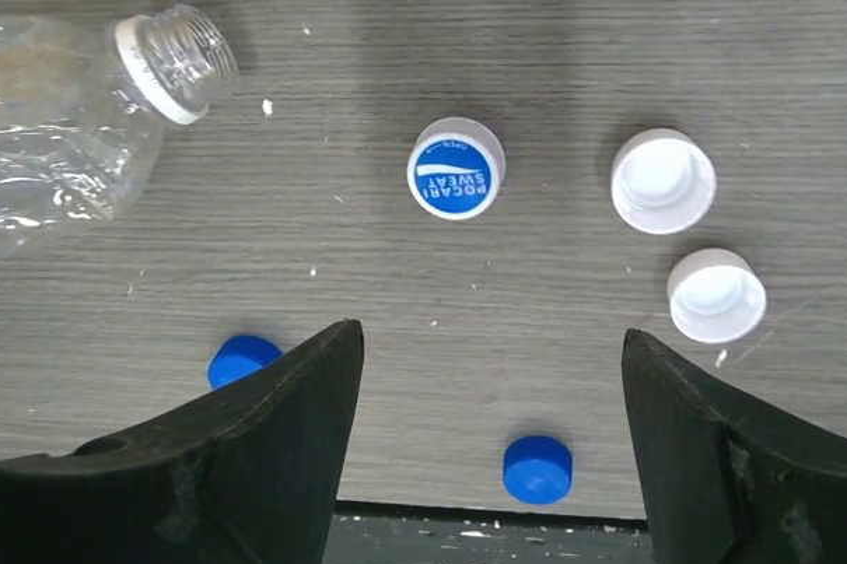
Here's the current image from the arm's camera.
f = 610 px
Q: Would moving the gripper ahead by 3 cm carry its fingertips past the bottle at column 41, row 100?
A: No
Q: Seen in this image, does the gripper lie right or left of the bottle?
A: Right
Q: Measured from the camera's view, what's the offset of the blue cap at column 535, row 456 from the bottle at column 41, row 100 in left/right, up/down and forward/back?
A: Right: 13.9 cm, down: 12.4 cm, forward: 9.1 cm
